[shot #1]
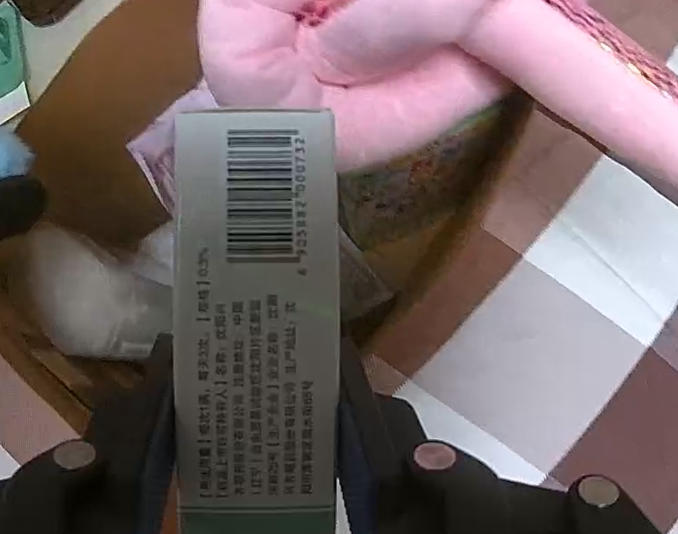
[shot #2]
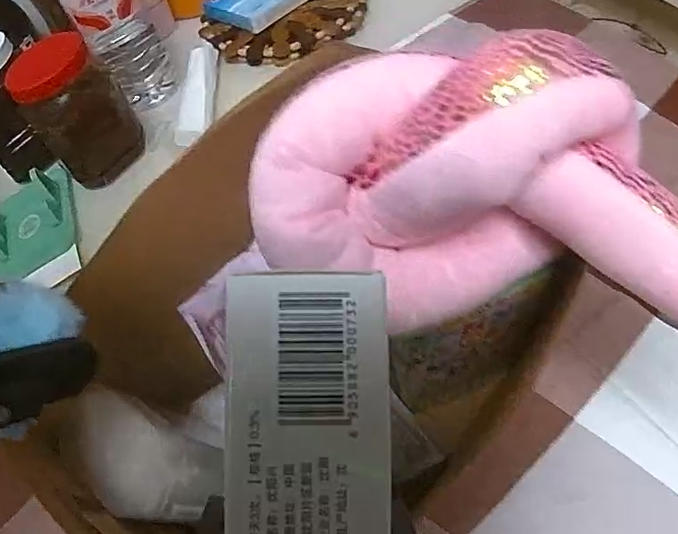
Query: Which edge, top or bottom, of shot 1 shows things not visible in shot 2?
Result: Bottom.
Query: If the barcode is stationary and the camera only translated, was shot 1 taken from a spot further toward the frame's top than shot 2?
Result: No.
